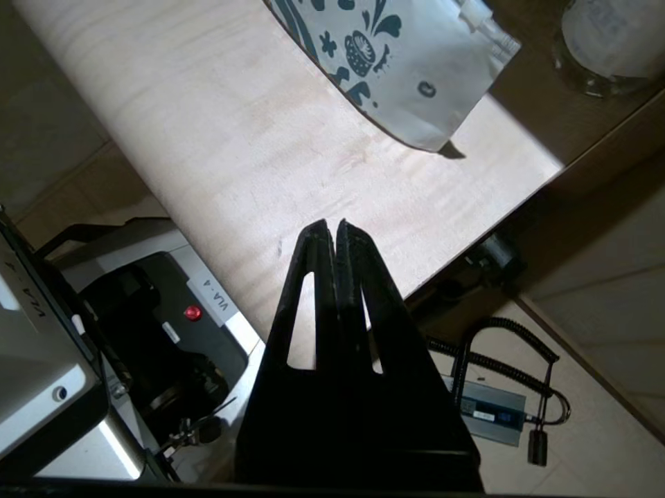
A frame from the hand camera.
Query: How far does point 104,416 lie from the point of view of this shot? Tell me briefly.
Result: About 33 centimetres.
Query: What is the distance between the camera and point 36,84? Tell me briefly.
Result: About 122 centimetres.
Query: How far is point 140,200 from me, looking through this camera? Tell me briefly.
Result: About 113 centimetres from the camera.
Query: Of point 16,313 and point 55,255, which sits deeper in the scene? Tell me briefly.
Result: That's point 55,255.
